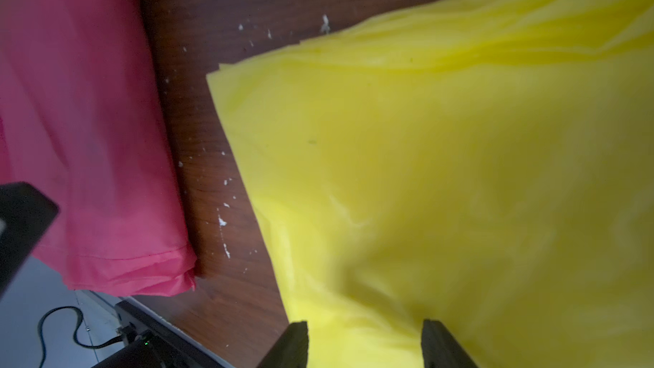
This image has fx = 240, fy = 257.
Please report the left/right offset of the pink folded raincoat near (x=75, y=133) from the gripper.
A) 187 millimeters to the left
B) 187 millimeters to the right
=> A)
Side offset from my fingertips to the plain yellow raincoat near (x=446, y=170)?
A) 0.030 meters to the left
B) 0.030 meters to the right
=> B)
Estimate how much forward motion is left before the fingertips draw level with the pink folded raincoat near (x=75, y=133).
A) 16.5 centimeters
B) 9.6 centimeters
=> B)
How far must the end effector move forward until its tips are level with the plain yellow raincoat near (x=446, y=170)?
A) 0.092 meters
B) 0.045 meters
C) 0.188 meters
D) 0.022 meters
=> D)
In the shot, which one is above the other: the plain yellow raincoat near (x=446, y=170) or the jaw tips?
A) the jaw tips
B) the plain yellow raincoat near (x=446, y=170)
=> B)
